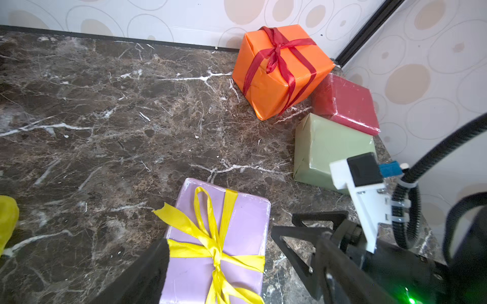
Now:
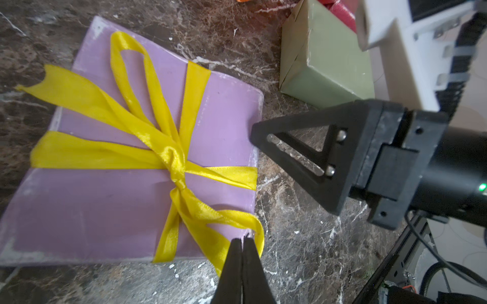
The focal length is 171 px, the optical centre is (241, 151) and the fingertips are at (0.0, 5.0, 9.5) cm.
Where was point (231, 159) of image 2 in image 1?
[247, 250]
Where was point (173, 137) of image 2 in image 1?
[216, 239]
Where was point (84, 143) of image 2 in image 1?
[178, 244]
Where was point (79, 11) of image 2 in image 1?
[173, 152]
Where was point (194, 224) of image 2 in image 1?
[222, 294]
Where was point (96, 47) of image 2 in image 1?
[186, 194]
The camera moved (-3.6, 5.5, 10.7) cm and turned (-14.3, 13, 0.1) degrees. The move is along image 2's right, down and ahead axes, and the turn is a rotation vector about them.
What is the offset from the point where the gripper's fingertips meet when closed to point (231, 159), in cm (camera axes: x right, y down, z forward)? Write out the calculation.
Same point in image 1: (247, 250)
Lens distortion: small, but non-square pixels can throw off triangulation
Estimated depth ≈ 12.8 cm
Right of the camera = (x - centre x) · depth / focal length = (231 - 241) · 12.8 / 171 = -0.7 cm
Down from the camera = (y - centre y) · depth / focal length = (159 - 151) · 12.8 / 171 = 0.6 cm
From the fingertips = (right, down, depth) - fingertips = (-0.7, 0.6, 12.8) - (0.0, 5.0, 9.5) = (-0.7, -4.4, 3.3) cm
Would closing now pinch that exact spot? no
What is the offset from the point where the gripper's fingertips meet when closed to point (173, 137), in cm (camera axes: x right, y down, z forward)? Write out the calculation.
Same point in image 1: (216, 239)
Lens distortion: small, but non-square pixels can throw off triangulation
Estimated depth ≈ 10.6 cm
Right of the camera = (x - centre x) · depth / focal length = (173 - 241) · 10.6 / 171 = -4.2 cm
Down from the camera = (y - centre y) · depth / focal length = (137 - 151) · 10.6 / 171 = -0.9 cm
From the fingertips = (right, down, depth) - fingertips = (-4.2, -0.9, 10.6) - (0.0, 5.0, 9.5) = (-4.2, -5.9, 1.1) cm
Would closing now pinch that exact spot? no
